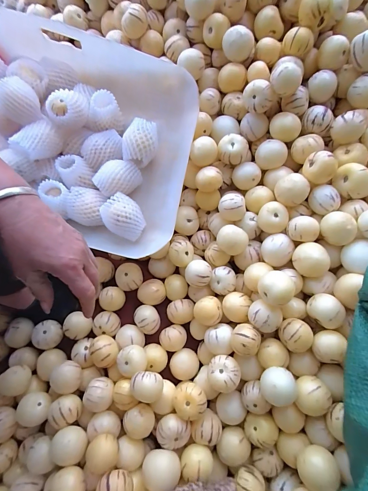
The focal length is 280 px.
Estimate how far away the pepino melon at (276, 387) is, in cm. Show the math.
Opposite edges: (279, 366), (279, 407)
True size: about 5.8 cm
Size in pixels = 407 - 366 = 41 px
Distance = focal length * true size / size in pixels = 280 * 5.8 / 41 = 39.6 cm
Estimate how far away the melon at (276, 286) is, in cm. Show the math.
Opposite edges: (257, 288), (295, 288)
True size: about 5.8 cm
Size in pixels = 295 - 257 = 38 px
Distance = focal length * true size / size in pixels = 280 * 5.8 / 38 = 42.7 cm
